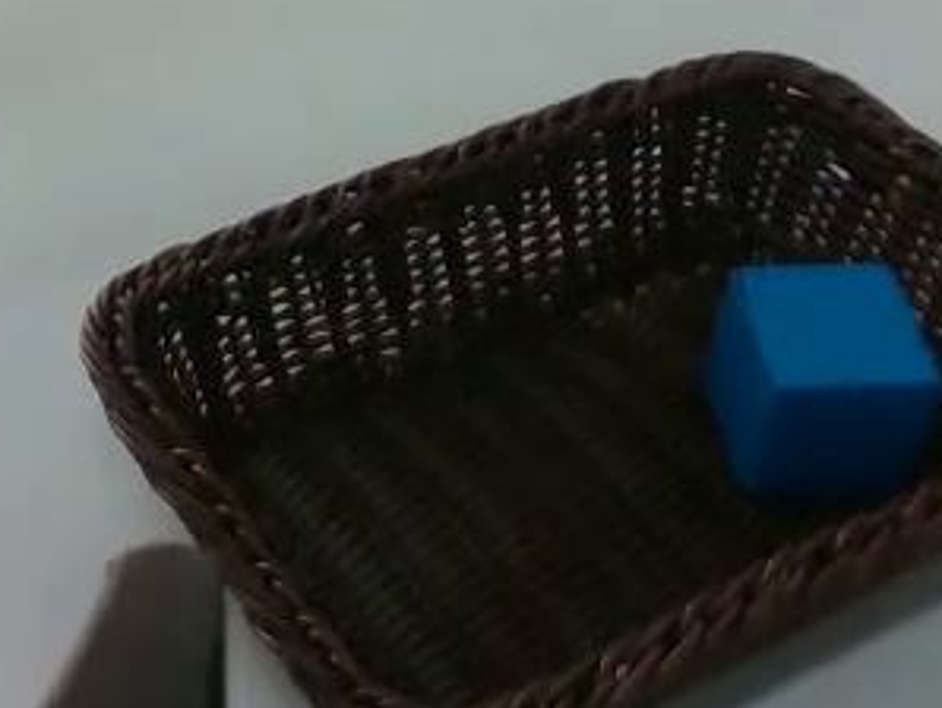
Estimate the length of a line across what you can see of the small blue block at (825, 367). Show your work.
Actual size ≈ 7.1 cm
Opposite edges: (825, 267), (825, 500)
Size in the image = 500 - 267 = 233 px
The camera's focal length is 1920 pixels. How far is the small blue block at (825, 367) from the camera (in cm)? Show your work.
Depth = focal length × actual size / size in the image = 1920 × 7.1 / 233 = 58.5 cm
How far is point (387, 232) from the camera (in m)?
0.619
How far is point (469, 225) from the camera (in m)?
0.636
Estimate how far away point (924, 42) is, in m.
0.812
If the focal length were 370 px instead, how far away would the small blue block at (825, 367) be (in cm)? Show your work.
Depth = focal length × actual size / size in the image = 370 × 7.1 / 233 = 11.3 cm
